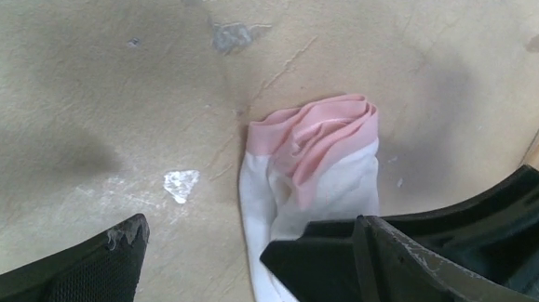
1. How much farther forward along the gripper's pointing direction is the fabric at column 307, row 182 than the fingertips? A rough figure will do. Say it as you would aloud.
forty-one millimetres
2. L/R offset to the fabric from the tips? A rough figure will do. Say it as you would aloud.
twenty-one millimetres right
